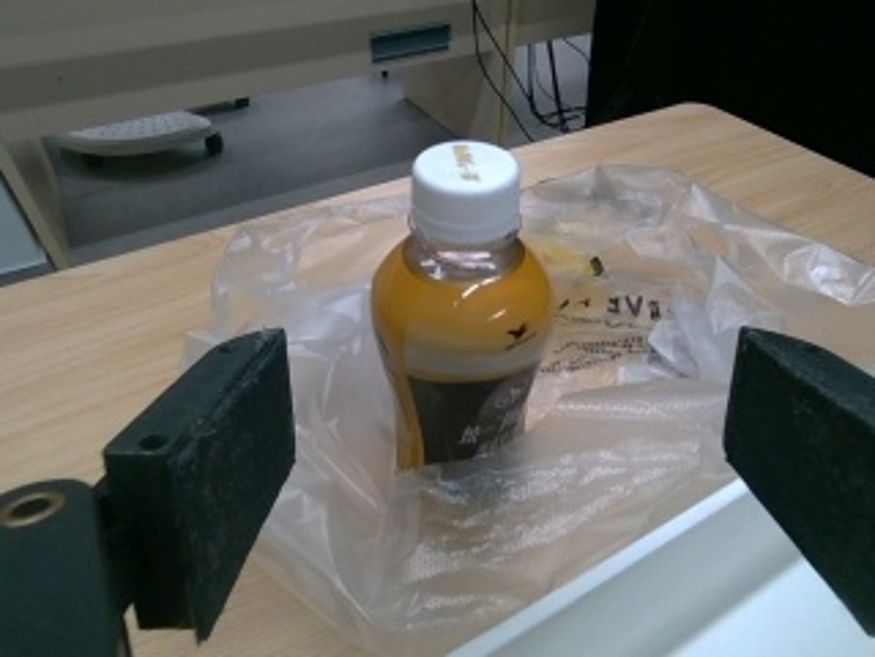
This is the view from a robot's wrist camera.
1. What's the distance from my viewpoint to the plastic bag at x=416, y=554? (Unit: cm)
Relative to the camera, the plastic bag at x=416, y=554 sits at a depth of 16.5 cm.
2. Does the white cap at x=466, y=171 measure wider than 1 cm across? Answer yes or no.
Yes.
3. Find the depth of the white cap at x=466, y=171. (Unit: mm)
From the lens, the white cap at x=466, y=171 is about 158 mm away.
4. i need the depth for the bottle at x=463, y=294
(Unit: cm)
The camera sees the bottle at x=463, y=294 at a depth of 16.7 cm.
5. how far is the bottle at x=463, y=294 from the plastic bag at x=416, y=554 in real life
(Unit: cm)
The plastic bag at x=416, y=554 and the bottle at x=463, y=294 are 7.4 cm apart.
